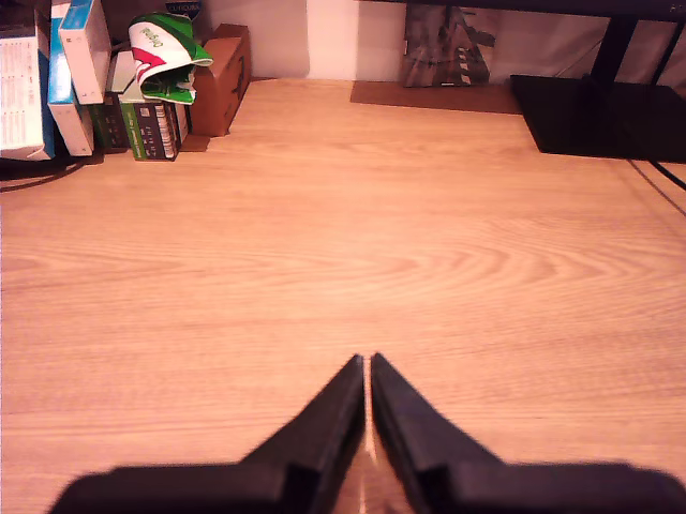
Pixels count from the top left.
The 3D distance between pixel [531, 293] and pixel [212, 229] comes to 21.2 cm.
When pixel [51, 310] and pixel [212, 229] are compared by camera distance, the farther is pixel [212, 229].
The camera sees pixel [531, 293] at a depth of 29.8 cm.
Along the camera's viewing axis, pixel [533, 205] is 37.8 cm out.
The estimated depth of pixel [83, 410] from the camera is 22.2 cm.
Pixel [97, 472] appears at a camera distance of 20.0 cm.
